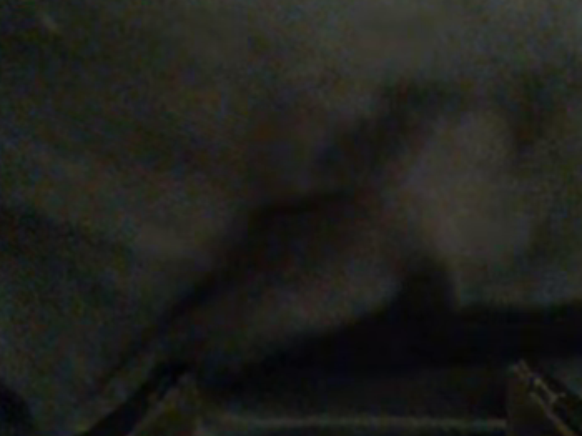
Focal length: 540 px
How long is a straight line from the fingertips to the fabric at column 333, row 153 (mm)? A rough figure will do.
=> 42 mm
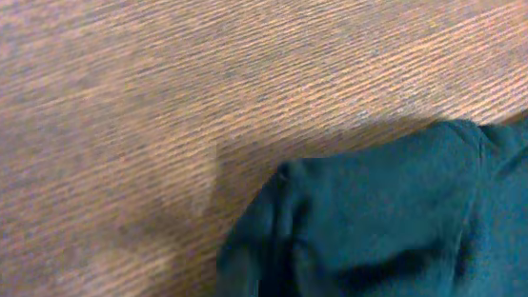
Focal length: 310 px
How long is a straight line from the fingertips to the fabric at column 420, row 227 (mm)? A rough figure will do.
=> 55 mm
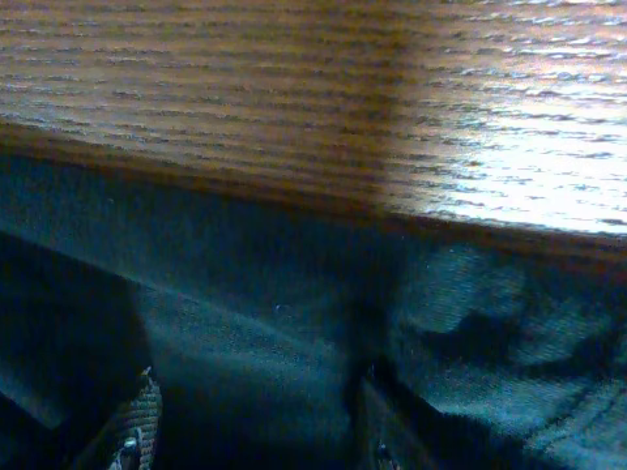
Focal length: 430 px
How long is a straight line from the fingertips to the black garment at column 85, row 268 (mm)? A rough figure will do.
=> 46 mm
